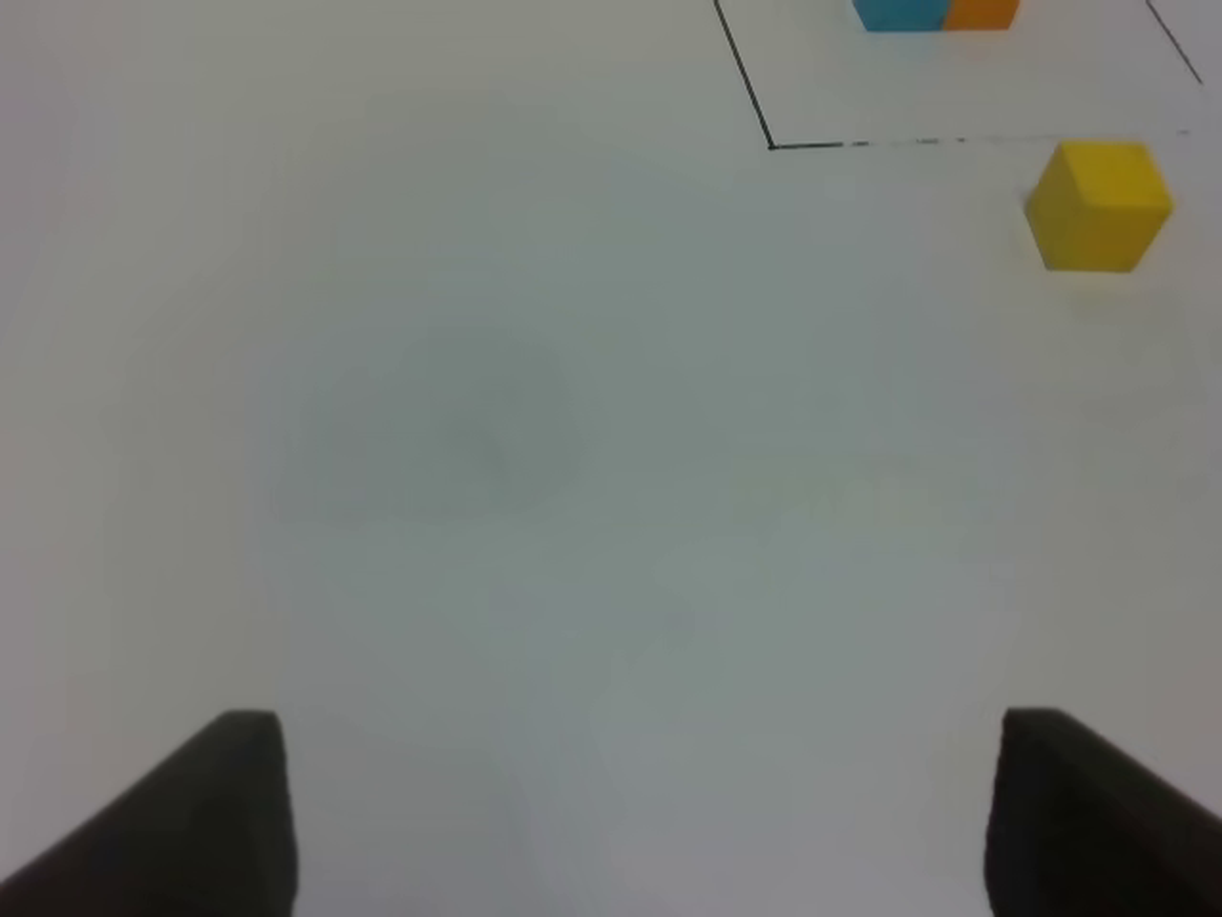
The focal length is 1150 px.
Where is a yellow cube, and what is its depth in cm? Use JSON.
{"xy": [1100, 205], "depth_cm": 47.7}
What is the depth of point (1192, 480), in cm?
44.3
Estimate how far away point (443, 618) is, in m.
0.369
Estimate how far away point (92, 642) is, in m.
0.349
